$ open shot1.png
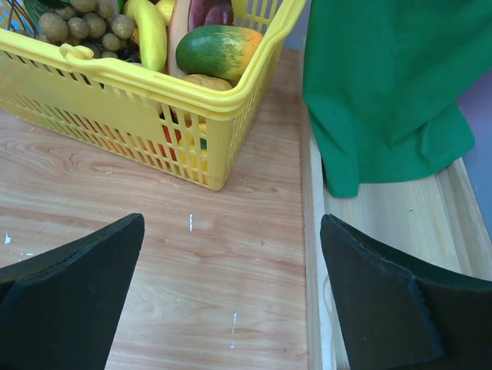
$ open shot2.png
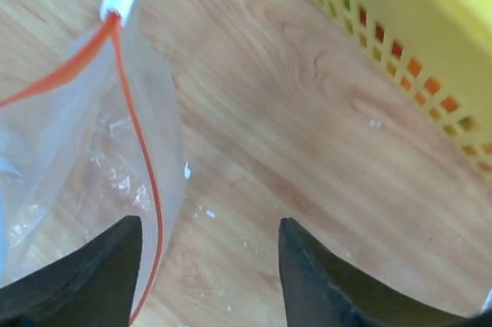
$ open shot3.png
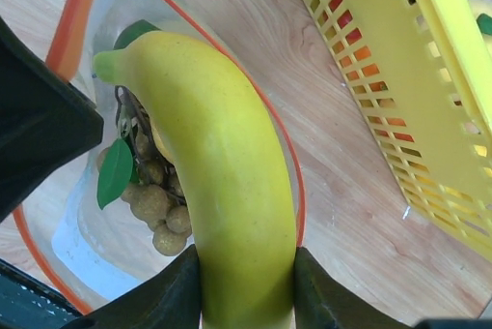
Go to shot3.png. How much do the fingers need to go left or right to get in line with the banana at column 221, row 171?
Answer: The left/right displacement of the banana at column 221, row 171 relative to the tool tip is 0.3 in left.
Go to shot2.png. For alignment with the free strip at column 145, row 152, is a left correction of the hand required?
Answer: Yes
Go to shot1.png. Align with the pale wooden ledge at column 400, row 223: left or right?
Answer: The side of the gripper that the pale wooden ledge at column 400, row 223 is on is the right.
